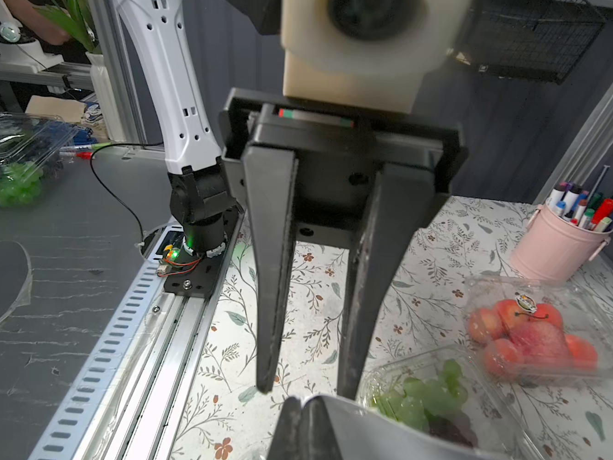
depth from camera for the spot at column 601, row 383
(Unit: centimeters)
Somewhere near 40.0 centimeters.

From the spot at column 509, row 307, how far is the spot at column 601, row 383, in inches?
5.7 inches

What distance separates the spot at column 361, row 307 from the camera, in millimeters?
Depth: 108 millimeters.

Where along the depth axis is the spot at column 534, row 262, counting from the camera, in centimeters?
The camera is 52.2 centimeters from the spot at column 534, row 262.

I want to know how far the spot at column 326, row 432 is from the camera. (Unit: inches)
3.0 inches, roughly.

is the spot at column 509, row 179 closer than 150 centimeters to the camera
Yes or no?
yes

